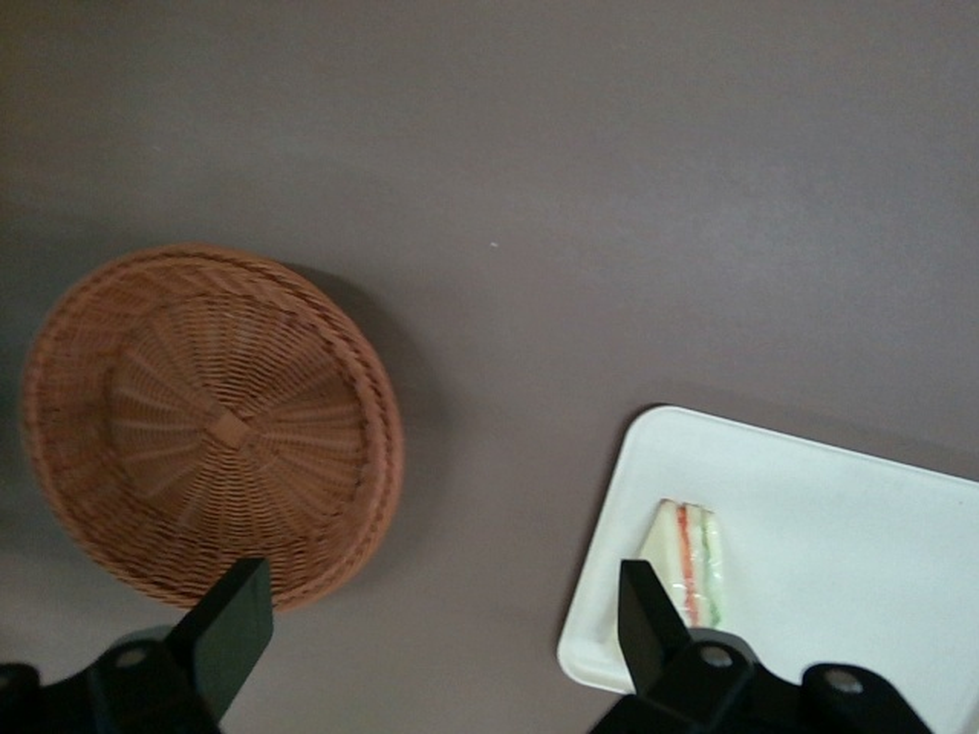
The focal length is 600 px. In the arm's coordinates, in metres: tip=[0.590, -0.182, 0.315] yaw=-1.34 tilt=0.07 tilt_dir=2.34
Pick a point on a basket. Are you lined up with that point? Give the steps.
Basket: at (211, 424)
Going straight down, the gripper lands at: (498, 362)
Offset right in the picture ≈ -0.231 m
Offset up in the picture ≈ -0.048 m
Picture right, in the arm's axes = (cos(yaw), sin(yaw)) = (cos(-1.34), sin(-1.34)) = (0.229, -0.973)
Picture up, in the arm's axes = (-sin(yaw), cos(yaw)) = (0.973, 0.229)
Move = offset right × picture right + offset up × picture up = -0.231 × (0.229, -0.973) + (-0.048) × (0.973, 0.229) = (-0.100, 0.214) m
Target = tip + move = (0.590, -0.182) + (-0.100, 0.214) = (0.490, 0.032) m
Length of the move = √((-0.100)² + 0.214²) = 0.236 m
Lined up (within 0.02 m)? 0.236 ≥ 0.02, so no
